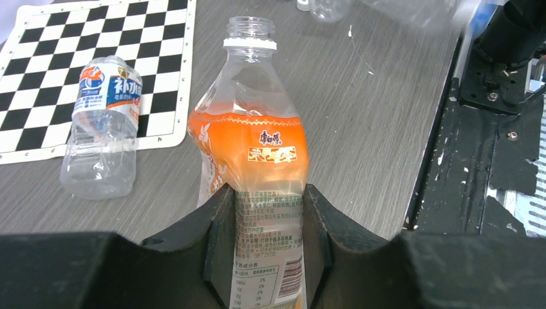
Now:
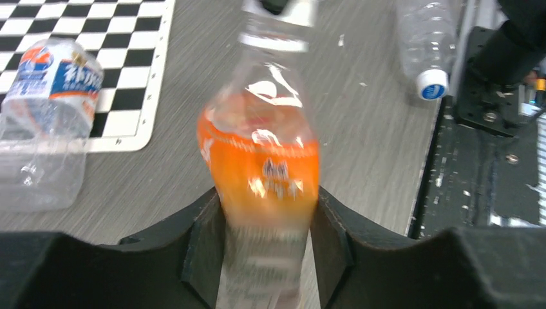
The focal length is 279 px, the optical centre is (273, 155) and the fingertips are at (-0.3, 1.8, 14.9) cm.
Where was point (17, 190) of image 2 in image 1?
[90, 183]
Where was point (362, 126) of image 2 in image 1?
[369, 113]
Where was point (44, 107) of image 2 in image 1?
[103, 117]
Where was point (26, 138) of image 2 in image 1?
[92, 142]
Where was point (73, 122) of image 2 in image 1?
[124, 126]
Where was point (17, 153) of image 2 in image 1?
[88, 155]
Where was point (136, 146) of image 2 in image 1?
[174, 142]
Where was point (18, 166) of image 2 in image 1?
[89, 165]
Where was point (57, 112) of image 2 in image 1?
[112, 120]
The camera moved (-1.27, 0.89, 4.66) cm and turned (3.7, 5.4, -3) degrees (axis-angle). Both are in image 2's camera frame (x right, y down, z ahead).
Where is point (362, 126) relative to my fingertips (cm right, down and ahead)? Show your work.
Match in image 1: (369, 113)
Lens distortion: small
Without the rotation = (369, 113) rotated by (-3.7, -5.4, 3) degrees = (341, 136)
Parallax in x = 341 - 362 = -21 px
Pixels from centre = 341 - 273 = 68 px
Depth = (focal length * move right - pixels from centre * move ahead) / parallax = (279 * (-1.27) - 68 * 4.66) / (-21) = (-354.33 - 316.88) / (-21) = -671.21 / (-21) = 32.0 cm
Right of the camera = (x - centre x) * depth / focal length = (362 - 273) * 32.0 / 279 = 10.2 cm
Down from the camera = (y - centre y) * depth / focal length = (126 - 155) * 32.0 / 279 = -3.3 cm
From the fingertips = (right, down, depth) - fingertips = (10.2, -3.3, 32.0) - (-0.3, 1.8, 14.9) = (10.5, -5.1, 17.1) cm
Between the fingers? no
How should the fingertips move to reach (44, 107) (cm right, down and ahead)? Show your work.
Match in image 1: (103, 117)
Lens distortion: small
Without the rotation = (103, 117) rotated by (-3.7, -5.4, 3) degrees = (68, 123)
Parallax in x = 68 - 44 = 24 px
Pixels from centre = 68 - 273 = -205 px
Depth = (focal length * move right - pixels from centre * move ahead) / parallax = (279 * (-1.27) - (-205) * 4.66) / 24 = (-354.33 - (-955.3)) / 24 = 600.97 / 24 = 25.0 cm
Right of the camera ≈ -20.8 cm
Down from the camera ≈ -4.3 cm
From the fingertips = (right, down, depth) - fingertips = (-20.8, -4.3, 25.0) - (-0.3, 1.8, 14.9) = (-20.5, -6.1, 10.1) cm
Between the fingers? no
